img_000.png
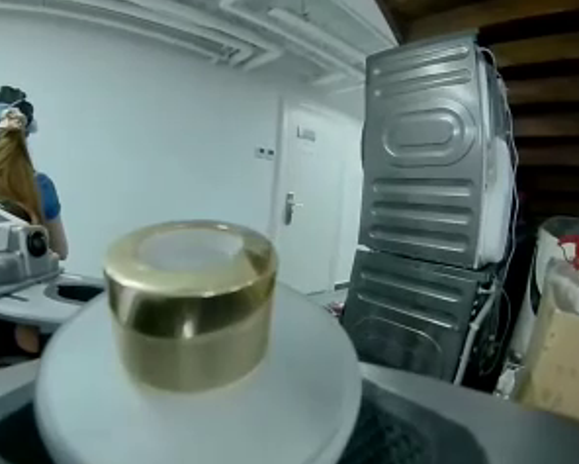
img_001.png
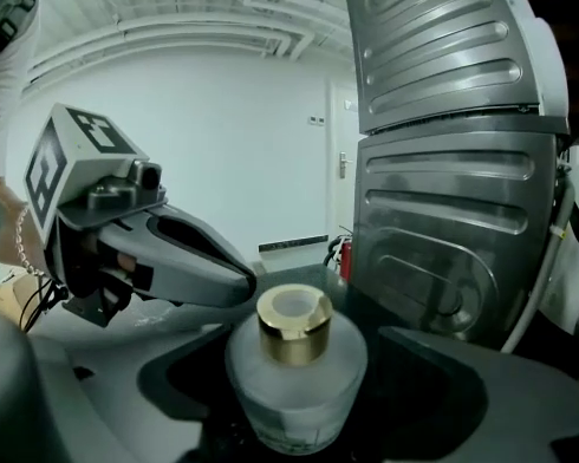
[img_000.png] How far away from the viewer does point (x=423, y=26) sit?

about 1.61 m

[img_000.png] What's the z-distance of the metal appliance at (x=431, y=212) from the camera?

about 1.10 m

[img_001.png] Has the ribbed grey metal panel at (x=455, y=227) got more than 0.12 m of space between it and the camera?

yes

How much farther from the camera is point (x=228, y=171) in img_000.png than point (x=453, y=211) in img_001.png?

2.19 m

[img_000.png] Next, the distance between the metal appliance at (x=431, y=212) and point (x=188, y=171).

about 1.77 m

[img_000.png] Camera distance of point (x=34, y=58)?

about 1.28 m

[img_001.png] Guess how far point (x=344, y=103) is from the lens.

about 1.97 m

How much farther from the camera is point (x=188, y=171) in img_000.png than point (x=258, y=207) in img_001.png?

0.32 m

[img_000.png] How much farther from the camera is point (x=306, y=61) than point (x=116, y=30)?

about 1.19 m

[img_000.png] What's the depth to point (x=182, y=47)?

about 2.03 m

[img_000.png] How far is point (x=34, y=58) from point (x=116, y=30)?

about 0.63 m

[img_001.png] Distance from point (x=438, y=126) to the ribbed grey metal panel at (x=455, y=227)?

about 0.22 m

